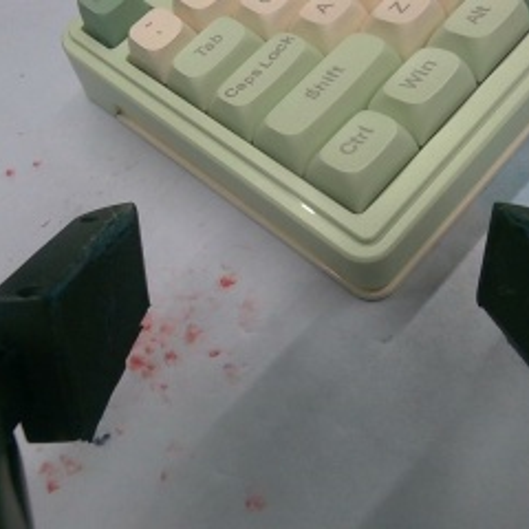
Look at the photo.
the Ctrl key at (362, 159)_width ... 0.022 metres
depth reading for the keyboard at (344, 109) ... 0.119 metres
